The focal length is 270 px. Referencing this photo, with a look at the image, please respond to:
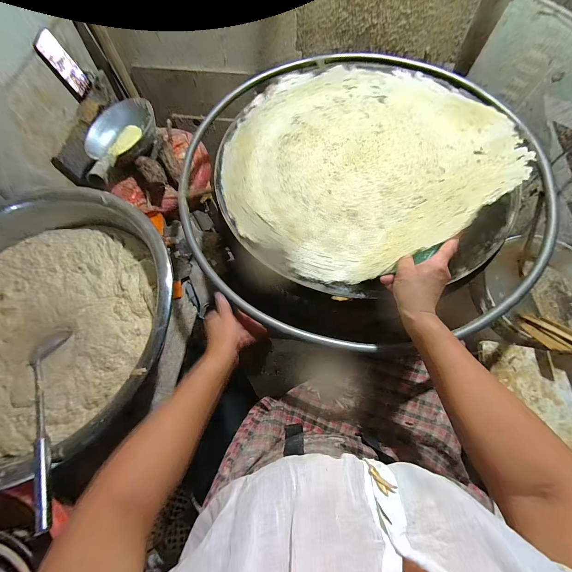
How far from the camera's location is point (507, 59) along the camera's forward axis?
0.74 metres

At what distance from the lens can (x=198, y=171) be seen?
2.647 feet

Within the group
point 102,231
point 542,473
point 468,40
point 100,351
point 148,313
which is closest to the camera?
point 542,473

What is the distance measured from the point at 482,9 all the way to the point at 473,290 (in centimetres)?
76.4

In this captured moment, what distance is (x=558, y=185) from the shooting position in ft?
2.46

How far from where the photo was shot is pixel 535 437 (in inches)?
10.35

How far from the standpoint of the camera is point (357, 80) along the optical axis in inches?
26.90

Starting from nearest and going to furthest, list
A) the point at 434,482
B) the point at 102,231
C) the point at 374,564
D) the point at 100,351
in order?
1. the point at 374,564
2. the point at 434,482
3. the point at 100,351
4. the point at 102,231

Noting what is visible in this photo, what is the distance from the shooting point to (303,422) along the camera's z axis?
549mm

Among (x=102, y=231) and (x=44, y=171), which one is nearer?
(x=102, y=231)

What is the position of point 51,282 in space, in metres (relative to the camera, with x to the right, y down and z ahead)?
(-0.550, -0.008, 0.635)

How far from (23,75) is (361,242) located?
1007 mm

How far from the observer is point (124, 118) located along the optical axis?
0.84 m

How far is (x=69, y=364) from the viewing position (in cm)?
54.9

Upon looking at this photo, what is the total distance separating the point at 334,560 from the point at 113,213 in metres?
0.75

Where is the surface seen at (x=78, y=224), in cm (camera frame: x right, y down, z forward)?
(-54.2, -16.1, 70.6)

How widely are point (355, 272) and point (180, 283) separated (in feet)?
1.54

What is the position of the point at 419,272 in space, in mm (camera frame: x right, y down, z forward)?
(186, -19, 377)

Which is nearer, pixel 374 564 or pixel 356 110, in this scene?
pixel 374 564

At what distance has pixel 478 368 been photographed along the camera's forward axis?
1.039 ft

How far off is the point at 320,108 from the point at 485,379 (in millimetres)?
663

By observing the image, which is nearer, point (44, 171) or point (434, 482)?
point (434, 482)

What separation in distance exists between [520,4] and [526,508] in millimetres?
1062
